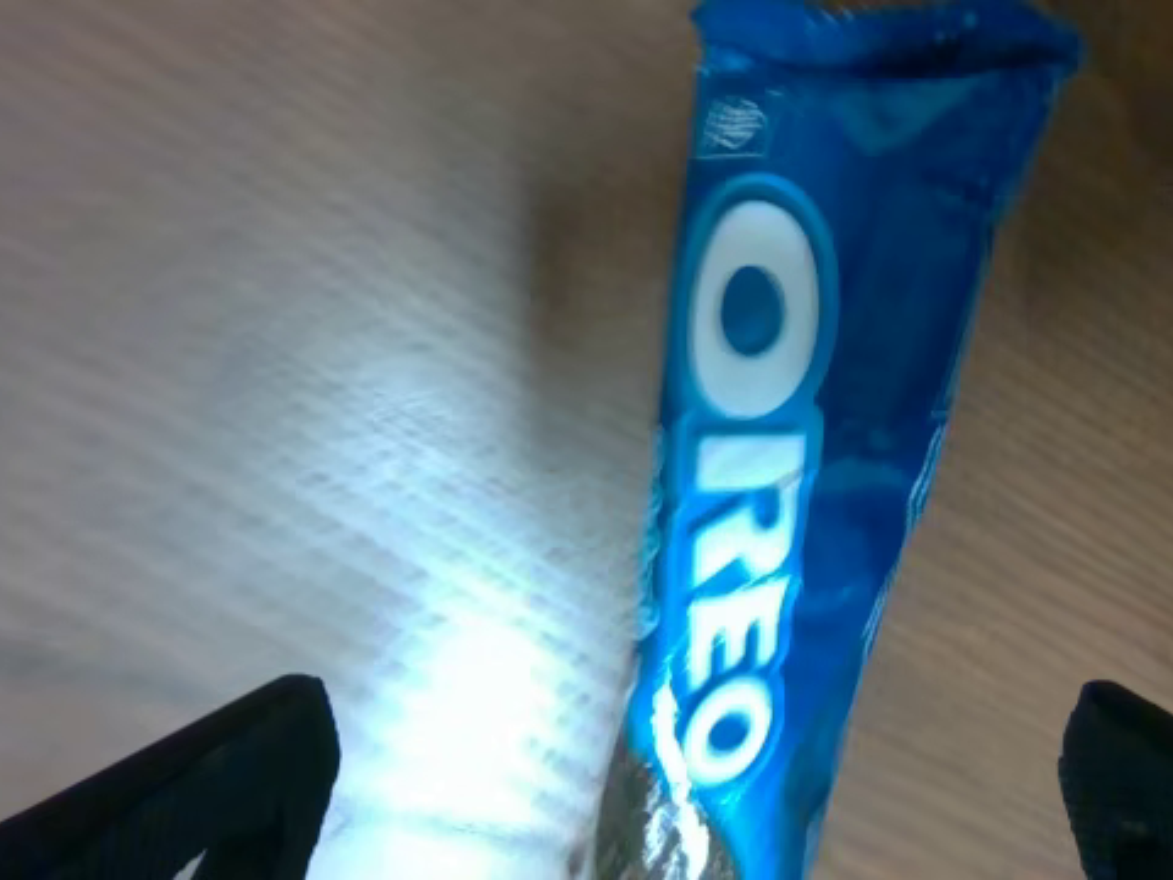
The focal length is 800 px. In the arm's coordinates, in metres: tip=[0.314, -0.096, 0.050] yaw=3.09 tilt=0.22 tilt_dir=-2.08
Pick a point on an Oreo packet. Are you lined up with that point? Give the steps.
Oreo packet: pixel (868, 121)
Going straight down, the gripper lands at: (675, 640)
Error right in the image ≈ 0.024 m
Error up in the image ≈ 0.070 m
Image right, in the arm's axes = (cos(yaw), sin(yaw)) = (cos(3.09), sin(3.09)) = (-0.999, 0.052)
Image up, in the arm's axes = (-sin(yaw), cos(yaw)) = (-0.052, -0.999)
Move = error right × image right + error up × image up = 0.024 × (-0.999, 0.052) + 0.070 × (-0.052, -0.999) = (-0.028, -0.069) m
Target = tip + move = (0.314, -0.096) + (-0.028, -0.069) = (0.286, -0.165) m
Length of the move = √((-0.028)² + (-0.069)²) = 0.074 m
Lined up (within 0.02 m)? 0.074 ≥ 0.02, so no
